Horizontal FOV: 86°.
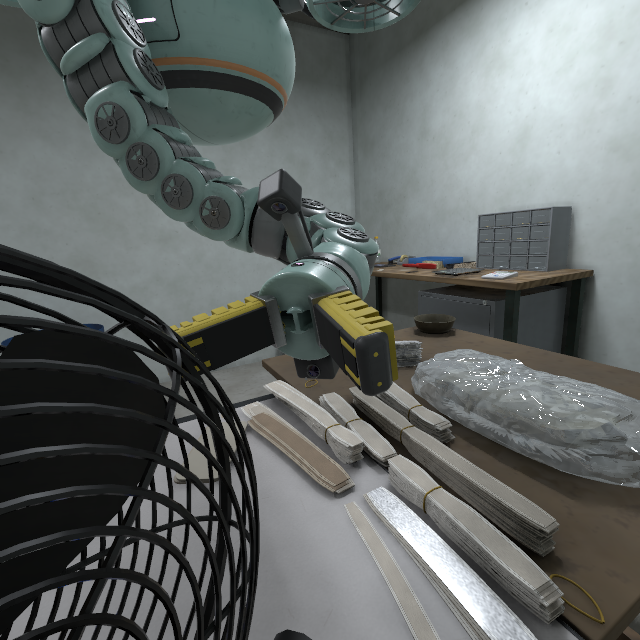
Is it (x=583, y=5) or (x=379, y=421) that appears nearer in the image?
(x=379, y=421)

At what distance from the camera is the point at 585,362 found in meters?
0.671

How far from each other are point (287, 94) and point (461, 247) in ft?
6.313

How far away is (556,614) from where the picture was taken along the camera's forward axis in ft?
0.764

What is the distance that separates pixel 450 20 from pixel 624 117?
1.248 m

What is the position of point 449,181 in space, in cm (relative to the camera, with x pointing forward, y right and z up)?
(226.7, 85.2, 91.1)

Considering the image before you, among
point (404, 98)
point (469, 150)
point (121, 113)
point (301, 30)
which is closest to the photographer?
point (121, 113)

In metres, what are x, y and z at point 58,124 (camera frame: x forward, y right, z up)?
(2.160, -1.639, 1.225)

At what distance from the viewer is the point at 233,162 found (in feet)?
8.789

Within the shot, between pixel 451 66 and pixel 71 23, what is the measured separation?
241.8 centimetres

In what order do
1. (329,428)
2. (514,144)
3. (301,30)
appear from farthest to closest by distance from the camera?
(301,30), (514,144), (329,428)

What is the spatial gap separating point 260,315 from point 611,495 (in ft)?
1.270

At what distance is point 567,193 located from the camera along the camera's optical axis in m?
1.674

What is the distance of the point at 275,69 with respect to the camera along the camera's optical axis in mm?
541

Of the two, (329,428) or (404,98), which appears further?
(404,98)

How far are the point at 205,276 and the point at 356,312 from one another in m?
2.719

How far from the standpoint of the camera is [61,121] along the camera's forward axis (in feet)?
7.100

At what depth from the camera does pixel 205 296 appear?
2753mm

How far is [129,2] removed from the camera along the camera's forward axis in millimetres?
438

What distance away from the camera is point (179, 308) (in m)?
2.677

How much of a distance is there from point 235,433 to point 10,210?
2.836 m

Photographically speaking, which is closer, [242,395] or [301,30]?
[242,395]

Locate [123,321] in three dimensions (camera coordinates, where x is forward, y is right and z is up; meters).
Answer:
(0.123, -0.070, -0.001)
